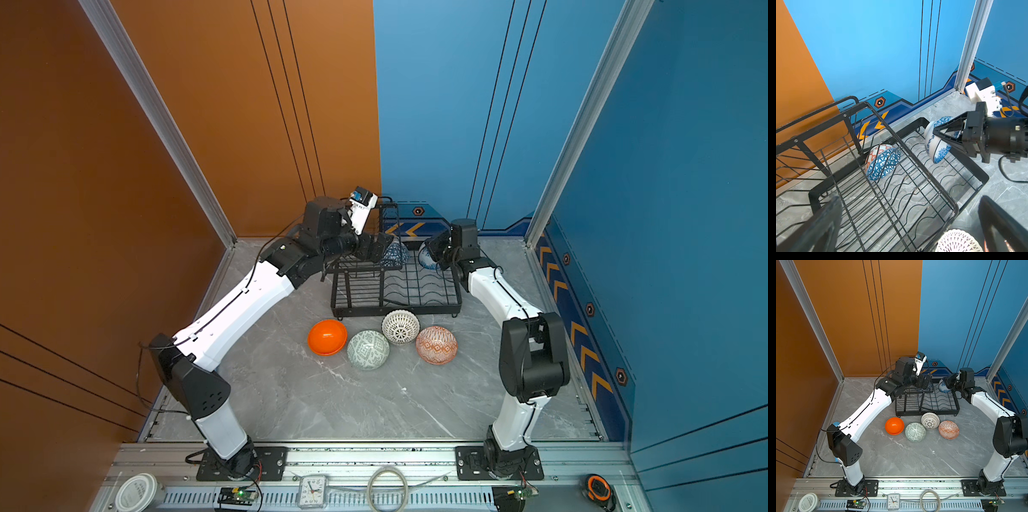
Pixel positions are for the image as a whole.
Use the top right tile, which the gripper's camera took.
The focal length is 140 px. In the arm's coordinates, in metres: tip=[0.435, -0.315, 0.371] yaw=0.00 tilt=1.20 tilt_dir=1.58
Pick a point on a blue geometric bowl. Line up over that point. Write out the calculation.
Blue geometric bowl: at (882, 162)
Where the gripper would land: (910, 246)
Error right in the image: about -0.074 m
Error up in the image: about 0.161 m
Image right, in the arm's axes = (cos(yaw), sin(yaw)) = (cos(0.00), sin(0.00)) = (1.000, 0.000)
Image up, in the arm's axes = (-sin(yaw), cos(yaw)) = (0.000, 1.000)
Move = error right * image right + error up * image up = -0.074 * (1.000, 0.000) + 0.161 * (0.000, 1.000) = (-0.074, 0.161) m
Goal = tip + move = (0.435, -0.315) + (-0.074, 0.161) = (0.361, -0.154) m
Length of the move = sqrt((-0.074)^2 + 0.161^2) = 0.177 m
Already lined up (within 0.02 m)? 0.177 >= 0.02, so no
